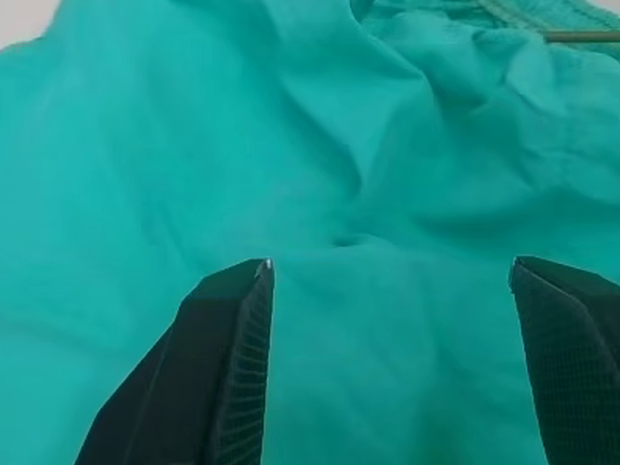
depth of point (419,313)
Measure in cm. 14.0 cm.
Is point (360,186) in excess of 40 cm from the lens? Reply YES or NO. NO.
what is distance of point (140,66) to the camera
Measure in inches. 7.5 in.
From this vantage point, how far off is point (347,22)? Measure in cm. 18.4 cm.
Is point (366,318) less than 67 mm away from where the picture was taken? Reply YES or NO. NO.
